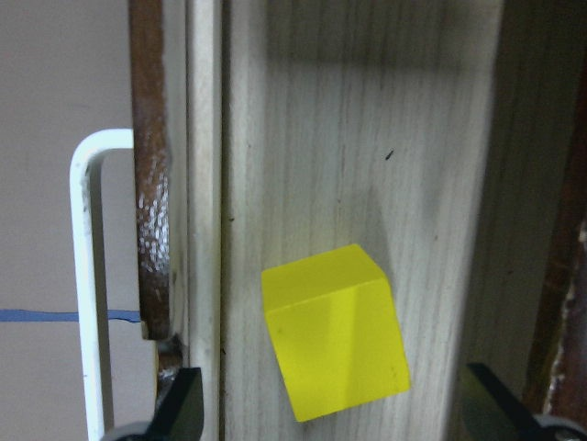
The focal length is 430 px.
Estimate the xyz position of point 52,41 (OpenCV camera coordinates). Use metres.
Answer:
(-0.162, -0.120, 0.282)

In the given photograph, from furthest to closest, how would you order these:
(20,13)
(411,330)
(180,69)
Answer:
(20,13) → (411,330) → (180,69)

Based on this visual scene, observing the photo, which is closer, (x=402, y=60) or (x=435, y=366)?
(x=402, y=60)

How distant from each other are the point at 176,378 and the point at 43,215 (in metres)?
0.228

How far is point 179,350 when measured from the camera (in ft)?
0.494

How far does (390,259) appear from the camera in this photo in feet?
0.692

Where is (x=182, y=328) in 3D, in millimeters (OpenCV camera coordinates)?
(-41, 38, 154)

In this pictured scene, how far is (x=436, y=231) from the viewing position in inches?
8.26

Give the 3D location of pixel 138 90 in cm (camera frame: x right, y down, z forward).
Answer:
(-4.3, -3.6, 11.6)

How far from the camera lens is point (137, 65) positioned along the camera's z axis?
115 millimetres

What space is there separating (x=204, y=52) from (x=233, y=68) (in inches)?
1.56

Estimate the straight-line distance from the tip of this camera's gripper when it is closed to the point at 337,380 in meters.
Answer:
0.009

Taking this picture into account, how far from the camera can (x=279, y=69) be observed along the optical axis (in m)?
0.184

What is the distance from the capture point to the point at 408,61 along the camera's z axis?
190 millimetres

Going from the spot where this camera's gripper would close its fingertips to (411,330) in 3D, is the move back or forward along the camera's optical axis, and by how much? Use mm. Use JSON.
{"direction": "forward", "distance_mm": 60}

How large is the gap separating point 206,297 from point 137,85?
83mm

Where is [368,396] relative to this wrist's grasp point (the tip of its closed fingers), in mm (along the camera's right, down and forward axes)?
(17, 12, 11)

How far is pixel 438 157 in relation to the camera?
7.93 inches

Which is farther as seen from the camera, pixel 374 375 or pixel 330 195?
pixel 330 195

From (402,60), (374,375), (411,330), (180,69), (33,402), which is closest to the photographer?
(180,69)

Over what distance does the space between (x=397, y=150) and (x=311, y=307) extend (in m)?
0.087

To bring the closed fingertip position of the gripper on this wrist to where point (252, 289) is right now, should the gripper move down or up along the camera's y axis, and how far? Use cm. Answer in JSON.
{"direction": "up", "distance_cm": 2.5}

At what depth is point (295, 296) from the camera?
16.7 centimetres

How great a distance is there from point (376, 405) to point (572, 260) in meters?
0.141

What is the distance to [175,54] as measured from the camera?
0.126 m

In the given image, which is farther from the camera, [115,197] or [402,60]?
[115,197]

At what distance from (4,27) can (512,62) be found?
306mm
